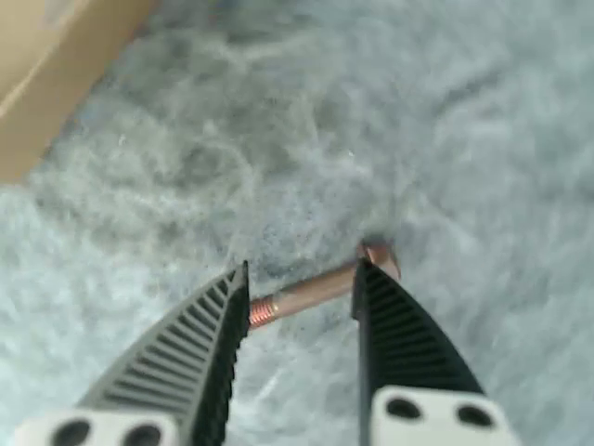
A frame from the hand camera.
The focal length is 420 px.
Does the surface at (x=79, y=381) appear deeper in the image than the surface at (x=361, y=124)? -> Yes.
Where along the depth axis is the surface at (x=317, y=292), counting from the camera? -> 161 millimetres.
How far is the surface at (x=10, y=40) from me, looking through this camera? -> 147 millimetres.
